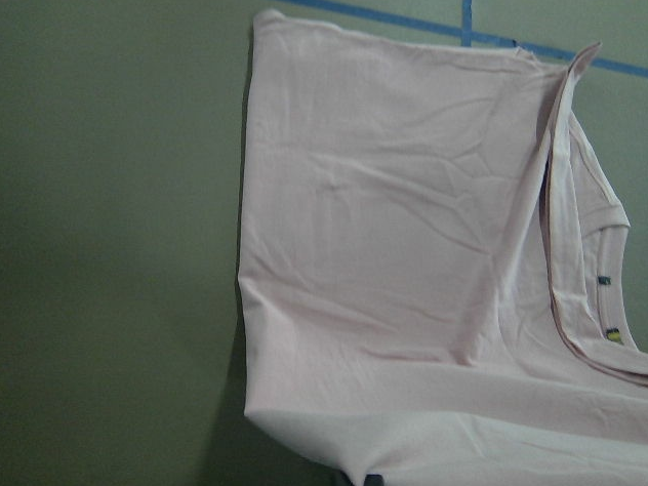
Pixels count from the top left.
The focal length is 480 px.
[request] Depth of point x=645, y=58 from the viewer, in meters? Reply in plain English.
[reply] The distance between the lens and point x=645, y=58 is 0.471m.
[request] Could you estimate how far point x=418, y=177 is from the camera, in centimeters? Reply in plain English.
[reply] In camera coordinates, point x=418, y=177 has a depth of 40.6cm.
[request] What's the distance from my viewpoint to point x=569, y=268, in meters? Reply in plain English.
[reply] From the viewpoint of this photo, point x=569, y=268 is 0.417m away.
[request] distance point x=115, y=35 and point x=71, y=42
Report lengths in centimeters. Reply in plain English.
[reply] Going straight from point x=115, y=35 to point x=71, y=42 covers 3.3cm.
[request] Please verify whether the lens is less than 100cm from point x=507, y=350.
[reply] yep
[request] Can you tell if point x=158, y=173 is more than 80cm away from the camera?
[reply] nope
